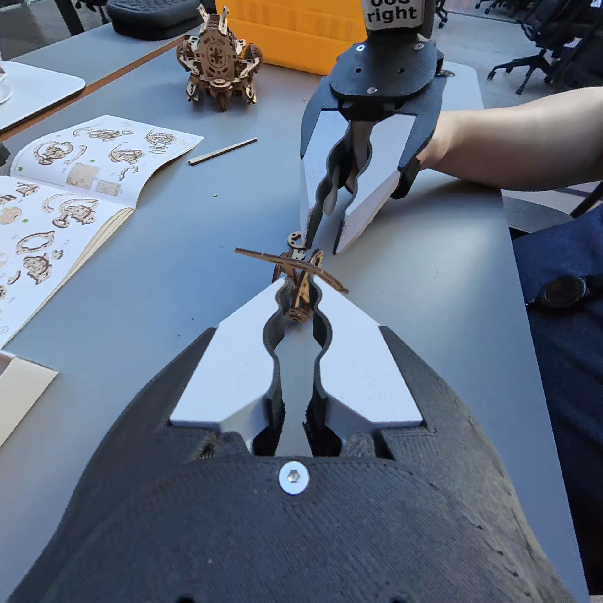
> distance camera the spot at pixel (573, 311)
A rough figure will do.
Roughly 20 centimeters from the viewpoint.
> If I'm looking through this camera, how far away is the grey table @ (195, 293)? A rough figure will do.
It's about 21 centimeters away.
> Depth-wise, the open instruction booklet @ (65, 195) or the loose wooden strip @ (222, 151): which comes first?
The open instruction booklet, it seems.
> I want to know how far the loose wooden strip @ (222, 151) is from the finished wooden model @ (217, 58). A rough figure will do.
My estimate is 14 centimeters.
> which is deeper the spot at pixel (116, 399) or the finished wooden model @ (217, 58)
the finished wooden model @ (217, 58)
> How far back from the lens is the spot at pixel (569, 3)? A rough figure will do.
The camera is 201 centimeters from the spot at pixel (569, 3).
